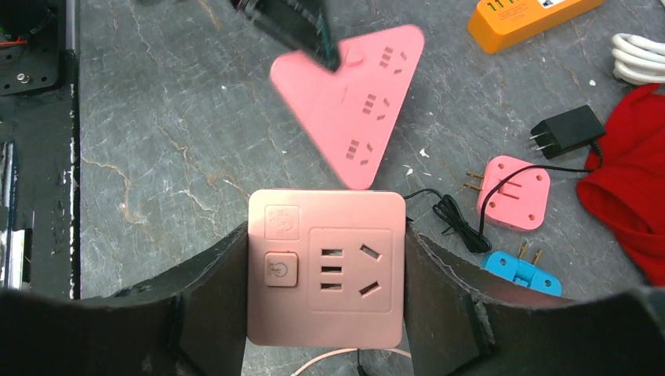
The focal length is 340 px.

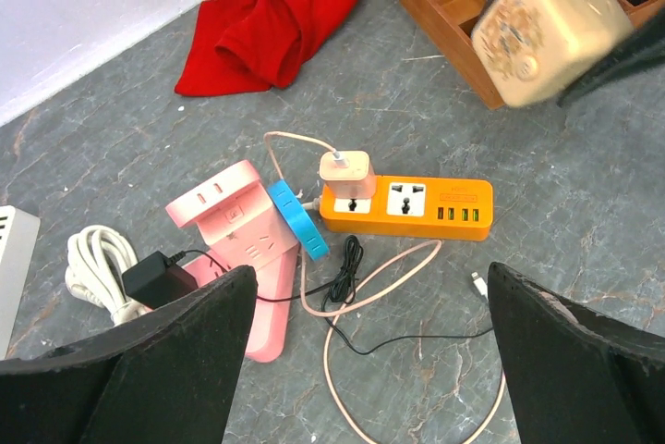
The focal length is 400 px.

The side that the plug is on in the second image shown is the left.
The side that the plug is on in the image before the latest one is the right.
